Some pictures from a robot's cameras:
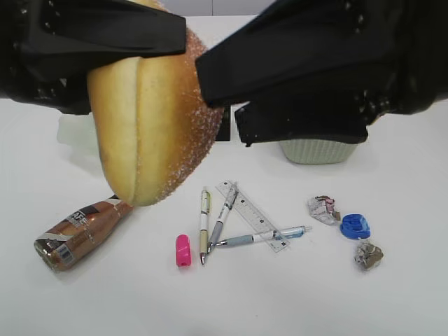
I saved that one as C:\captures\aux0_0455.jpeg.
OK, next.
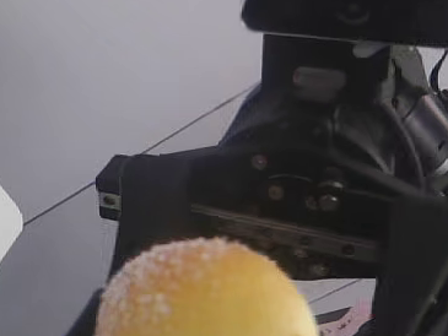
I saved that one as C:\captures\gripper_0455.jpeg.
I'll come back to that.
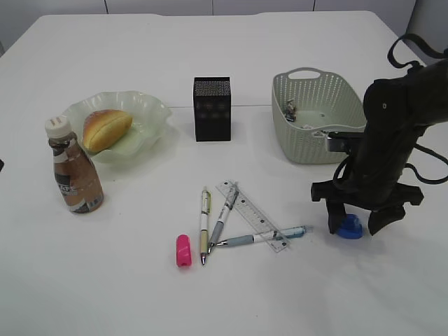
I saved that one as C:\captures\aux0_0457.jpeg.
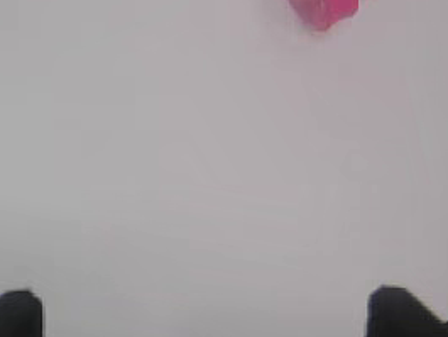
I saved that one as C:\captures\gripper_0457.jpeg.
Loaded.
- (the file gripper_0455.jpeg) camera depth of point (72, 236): 1081mm
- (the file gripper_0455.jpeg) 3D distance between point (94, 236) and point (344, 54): 928mm
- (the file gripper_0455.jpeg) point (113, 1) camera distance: 902mm
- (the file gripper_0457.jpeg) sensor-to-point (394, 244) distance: 396mm
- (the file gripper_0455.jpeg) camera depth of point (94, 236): 1083mm
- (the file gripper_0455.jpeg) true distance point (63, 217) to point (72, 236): 41mm
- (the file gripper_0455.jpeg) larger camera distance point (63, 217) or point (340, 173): Point (63, 217)
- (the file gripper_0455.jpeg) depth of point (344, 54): 212mm
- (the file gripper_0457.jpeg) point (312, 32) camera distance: 392mm
